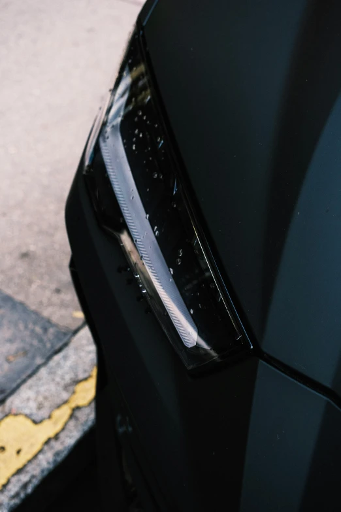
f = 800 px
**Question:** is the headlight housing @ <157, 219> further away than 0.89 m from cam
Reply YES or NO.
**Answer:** YES.

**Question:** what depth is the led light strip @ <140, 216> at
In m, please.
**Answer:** The camera is 1.283 m from the led light strip @ <140, 216>.

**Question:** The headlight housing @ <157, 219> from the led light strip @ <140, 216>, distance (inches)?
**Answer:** Looks like 1.3 in.

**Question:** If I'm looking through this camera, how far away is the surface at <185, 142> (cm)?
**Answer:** 125.3 cm from the camera.

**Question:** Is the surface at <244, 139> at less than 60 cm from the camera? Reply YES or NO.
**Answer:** NO.

